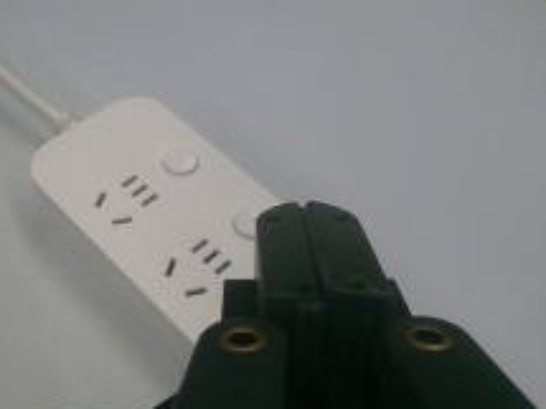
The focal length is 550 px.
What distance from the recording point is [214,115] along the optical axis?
293 mm

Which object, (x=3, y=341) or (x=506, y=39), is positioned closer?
(x=3, y=341)

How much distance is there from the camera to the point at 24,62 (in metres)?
0.297

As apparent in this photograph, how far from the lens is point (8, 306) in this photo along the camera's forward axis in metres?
0.217

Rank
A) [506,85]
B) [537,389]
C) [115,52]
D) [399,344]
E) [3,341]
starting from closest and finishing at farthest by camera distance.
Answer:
[399,344] < [3,341] < [537,389] < [115,52] < [506,85]

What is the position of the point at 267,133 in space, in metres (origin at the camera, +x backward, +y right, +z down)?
(-0.291, -0.003, -0.037)

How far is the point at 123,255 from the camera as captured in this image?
204 millimetres

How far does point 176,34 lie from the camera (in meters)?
0.326

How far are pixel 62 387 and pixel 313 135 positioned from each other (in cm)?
17.2

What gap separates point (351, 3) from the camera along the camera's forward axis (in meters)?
0.365

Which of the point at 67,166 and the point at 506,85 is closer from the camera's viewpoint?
the point at 67,166

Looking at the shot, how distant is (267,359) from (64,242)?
19.3cm

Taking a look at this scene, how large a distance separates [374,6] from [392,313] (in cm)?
32.6

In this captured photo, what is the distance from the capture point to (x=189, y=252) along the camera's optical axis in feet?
0.683

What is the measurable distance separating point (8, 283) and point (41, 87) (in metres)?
0.116

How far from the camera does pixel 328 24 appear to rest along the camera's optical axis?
34.9 cm

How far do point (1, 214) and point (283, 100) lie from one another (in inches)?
6.14

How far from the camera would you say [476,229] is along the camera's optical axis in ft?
0.894

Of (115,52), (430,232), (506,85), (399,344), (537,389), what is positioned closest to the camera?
(399,344)

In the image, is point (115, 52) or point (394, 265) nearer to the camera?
point (394, 265)

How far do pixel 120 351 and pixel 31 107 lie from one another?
0.142 metres

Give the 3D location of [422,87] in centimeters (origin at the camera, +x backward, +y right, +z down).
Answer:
(-32.6, 8.6, -6.8)

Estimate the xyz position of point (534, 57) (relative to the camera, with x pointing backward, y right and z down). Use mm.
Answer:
(-354, 163, -92)
